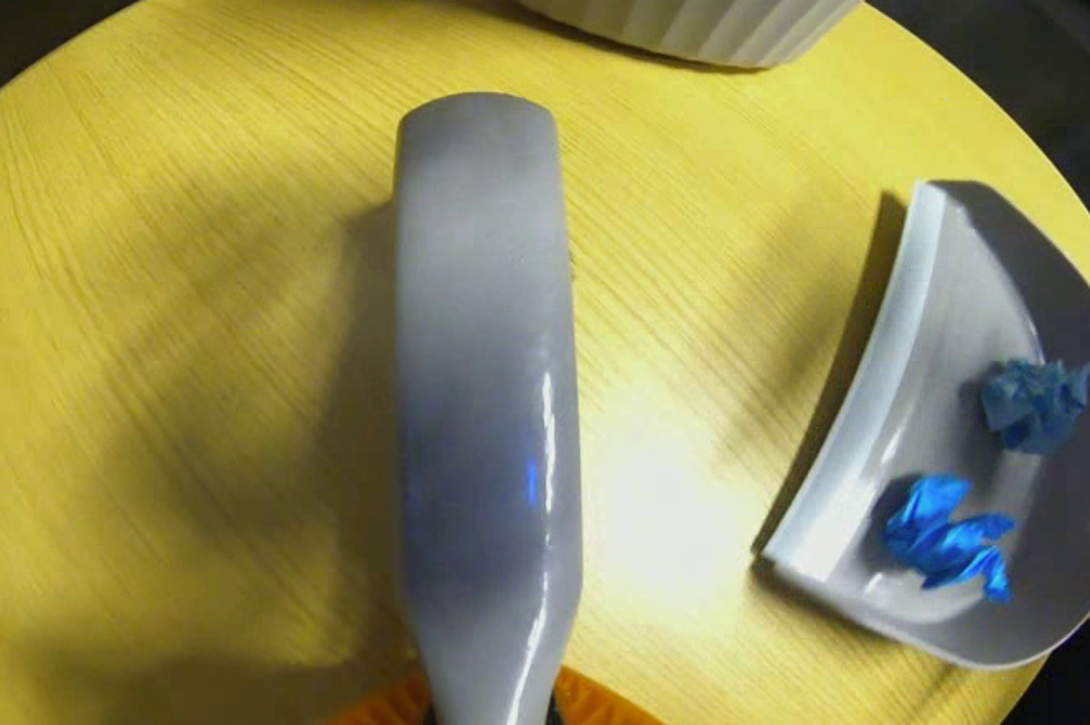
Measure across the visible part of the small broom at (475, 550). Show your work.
True size ≈ 3.4 cm
Edges: (398, 552), (581, 549)
Apparent size = √((581 - 398)² + (552 - 549)²) = 183 px
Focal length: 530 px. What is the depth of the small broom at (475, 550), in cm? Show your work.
Distance = focal length × true size / apparent size = 530 × 3.4 / 183 = 9.8 cm
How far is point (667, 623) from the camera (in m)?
0.166
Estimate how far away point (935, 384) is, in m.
0.172
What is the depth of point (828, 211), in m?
0.173
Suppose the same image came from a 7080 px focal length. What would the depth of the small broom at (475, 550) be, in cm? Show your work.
Distance = focal length × true size / apparent size = 7080 × 3.4 / 183 = 131.5 cm
